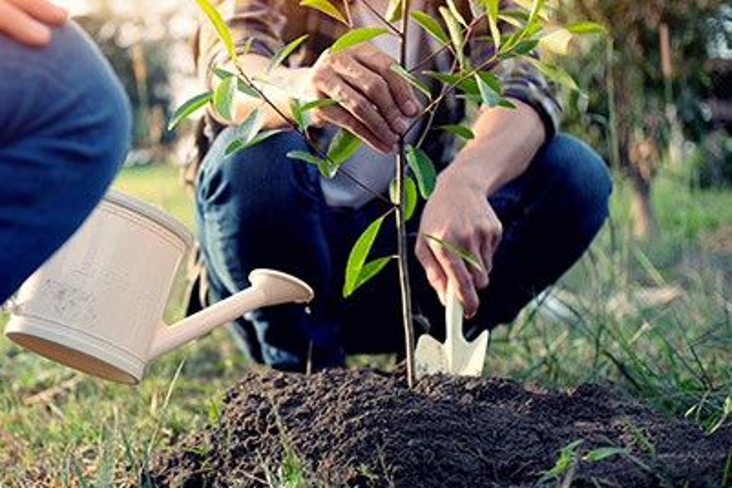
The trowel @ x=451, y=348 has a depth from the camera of 1.93 m.
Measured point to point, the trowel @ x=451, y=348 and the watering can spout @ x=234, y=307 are 0.25 m apart.
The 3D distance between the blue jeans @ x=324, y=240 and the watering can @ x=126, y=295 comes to 0.36 m.
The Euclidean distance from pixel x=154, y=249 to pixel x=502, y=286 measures 0.58 m.
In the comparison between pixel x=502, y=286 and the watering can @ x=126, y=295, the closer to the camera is the watering can @ x=126, y=295.
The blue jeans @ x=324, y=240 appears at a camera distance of 2.14 m.
